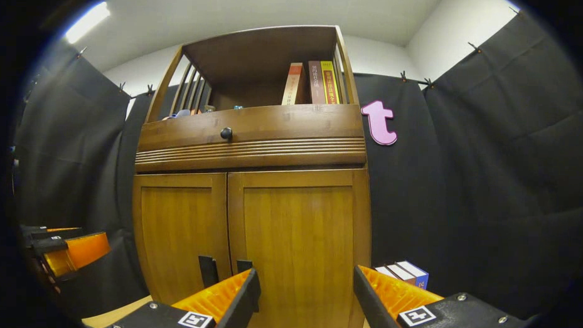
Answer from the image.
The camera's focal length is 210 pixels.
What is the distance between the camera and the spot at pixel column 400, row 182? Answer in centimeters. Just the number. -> 89
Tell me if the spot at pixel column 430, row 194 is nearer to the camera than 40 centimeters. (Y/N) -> N.
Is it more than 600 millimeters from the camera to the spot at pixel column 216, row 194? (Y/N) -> N.
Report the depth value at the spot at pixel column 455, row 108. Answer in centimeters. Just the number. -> 82
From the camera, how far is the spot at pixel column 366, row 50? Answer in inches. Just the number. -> 63
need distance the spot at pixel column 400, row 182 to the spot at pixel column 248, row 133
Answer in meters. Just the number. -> 0.81
